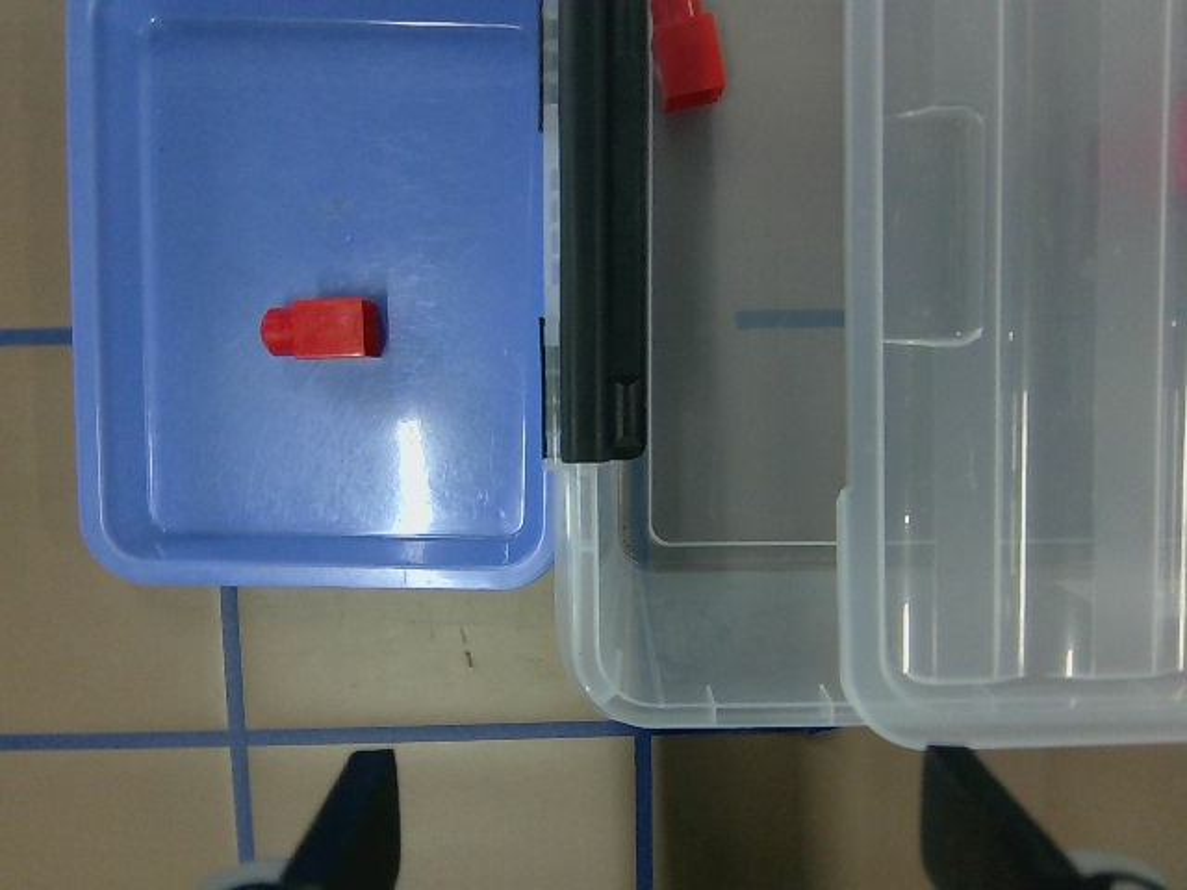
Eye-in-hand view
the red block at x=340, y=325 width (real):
3.2 centimeters.
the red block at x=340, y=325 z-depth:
45.9 centimeters.
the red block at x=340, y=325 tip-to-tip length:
6.3 centimeters.
